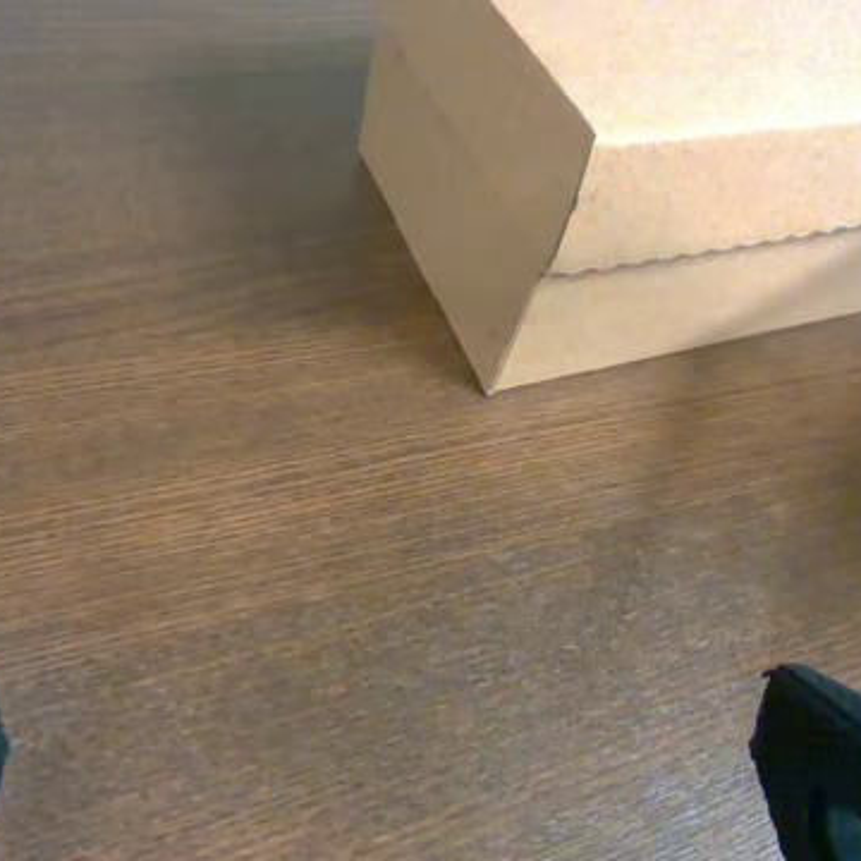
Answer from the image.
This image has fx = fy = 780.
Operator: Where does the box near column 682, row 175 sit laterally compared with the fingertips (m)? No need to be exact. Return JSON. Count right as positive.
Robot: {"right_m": 0.07}
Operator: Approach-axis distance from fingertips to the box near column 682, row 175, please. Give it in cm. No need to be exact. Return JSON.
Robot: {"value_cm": 13}
